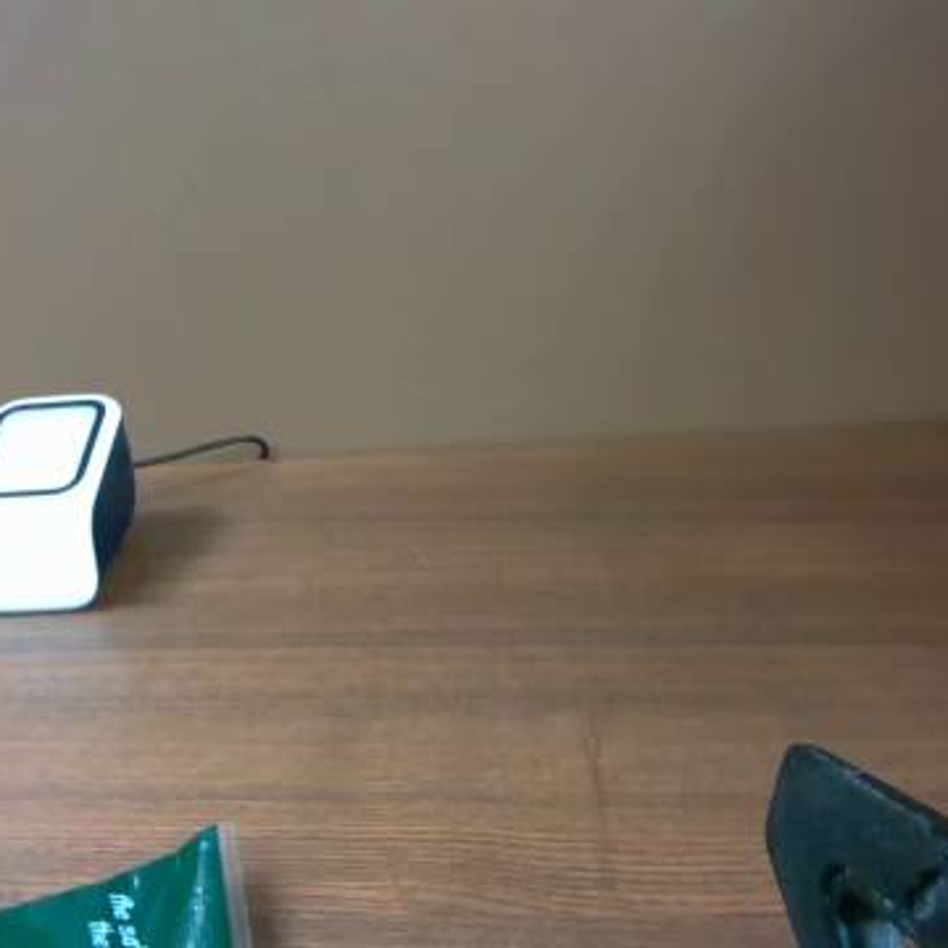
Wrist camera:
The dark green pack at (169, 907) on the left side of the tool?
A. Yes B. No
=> A
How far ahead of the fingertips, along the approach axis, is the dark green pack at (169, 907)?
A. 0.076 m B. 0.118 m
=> B
